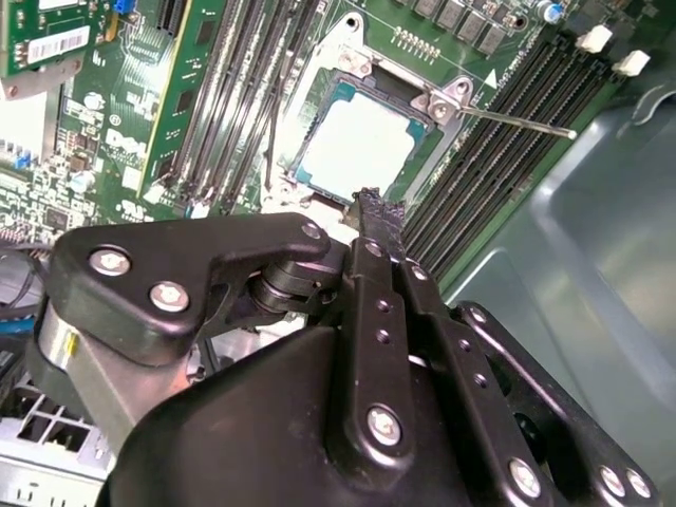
**Question:** What's the camera depth reading for pixel x=315, y=374 in cm? Leave out the unit.
**Answer:** 7.4

**Question:** At what distance from the camera does pixel x=105, y=112 appear in cm? Leave out the unit.
**Answer:** 19.7

**Question:** Find the distance between pixel x=505, y=58 and the camera. (Unit: cm) Leave out the unit.
**Answer:** 17.9

**Question:** Can you tell how much farther the camera is from pixel x=505, y=251 than from pixel x=598, y=341 in cm? Leave out the unit.
**Answer:** 7.0

**Question:** Give an estimate of the distance between pixel x=395, y=135 and pixel x=468, y=428. (Unit: cm) Leave out the unit.
**Answer:** 14.7

**Question:** Measure pixel x=105, y=112 to pixel x=315, y=374, straight line. (Unit: cm) Leave out the unit.
**Answer:** 18.5

**Question:** Say the depth of pixel x=468, y=428. (Unit: cm) Leave out the unit.
**Answer:** 7.2

**Question:** How far is pixel x=505, y=58 away from pixel x=505, y=251 in cm? Leave out the unit.
**Answer:** 9.4

